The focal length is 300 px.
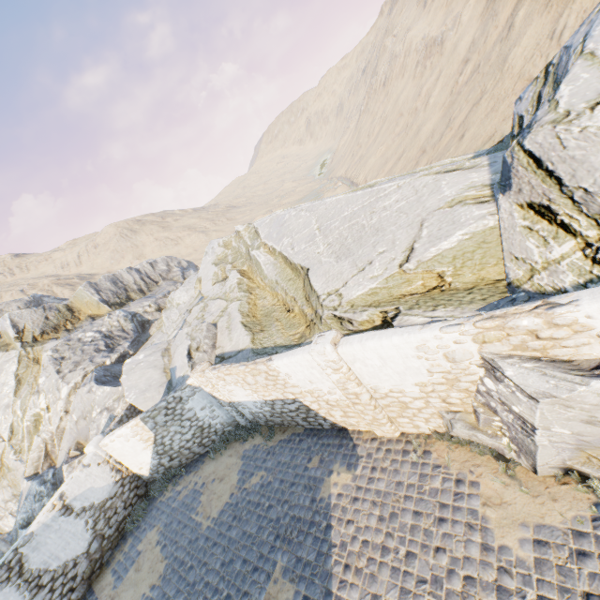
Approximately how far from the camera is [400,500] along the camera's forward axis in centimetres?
639

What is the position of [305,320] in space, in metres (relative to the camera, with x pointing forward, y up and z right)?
(11.77, -0.79, 0.20)

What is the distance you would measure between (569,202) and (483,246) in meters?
2.09

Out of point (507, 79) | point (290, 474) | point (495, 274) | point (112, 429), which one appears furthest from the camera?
point (507, 79)

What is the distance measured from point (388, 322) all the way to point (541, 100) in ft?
20.1

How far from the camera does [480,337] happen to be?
4895mm

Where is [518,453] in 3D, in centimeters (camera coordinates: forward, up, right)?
(544, -278, 397)

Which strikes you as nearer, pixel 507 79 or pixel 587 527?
pixel 587 527

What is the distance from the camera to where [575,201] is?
4996 millimetres

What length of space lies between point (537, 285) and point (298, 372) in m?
5.61

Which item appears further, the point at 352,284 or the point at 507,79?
the point at 507,79

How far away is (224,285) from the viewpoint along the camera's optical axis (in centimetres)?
1728

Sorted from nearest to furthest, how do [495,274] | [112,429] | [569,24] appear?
[495,274]
[112,429]
[569,24]

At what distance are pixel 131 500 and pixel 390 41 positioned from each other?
101165 mm

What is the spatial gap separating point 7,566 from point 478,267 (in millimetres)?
16259

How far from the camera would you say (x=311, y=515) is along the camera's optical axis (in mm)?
7406

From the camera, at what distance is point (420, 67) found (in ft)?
170

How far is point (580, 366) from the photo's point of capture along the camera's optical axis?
432cm

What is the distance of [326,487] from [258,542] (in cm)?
226

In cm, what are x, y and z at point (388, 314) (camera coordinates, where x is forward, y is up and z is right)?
(770, -37, 227)

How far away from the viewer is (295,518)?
7598mm

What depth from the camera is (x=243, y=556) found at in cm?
769

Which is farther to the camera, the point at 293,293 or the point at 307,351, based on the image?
the point at 293,293
